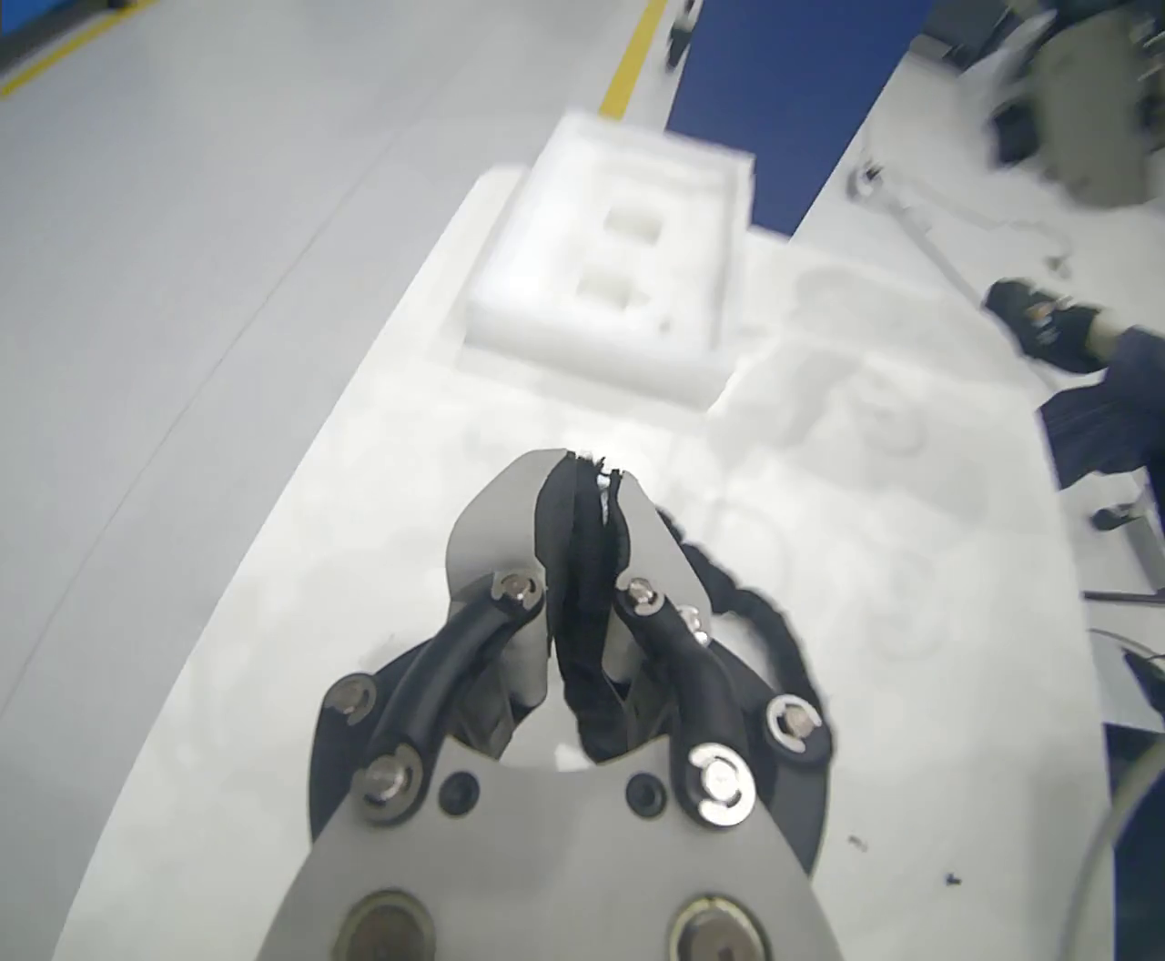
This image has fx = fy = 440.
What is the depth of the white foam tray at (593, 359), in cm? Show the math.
Actual size ≈ 19.3 cm
Opposite edges: (508, 223), (736, 287)
Size in the image = sqrt((736 - 508)^2 + (287 - 223)^2) = 237 px
Depth = focal length * actual size / size in the image = 440 * 19.3 / 237 = 35.8 cm
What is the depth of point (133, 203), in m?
1.316
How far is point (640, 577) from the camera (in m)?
0.095
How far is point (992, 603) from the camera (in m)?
0.297
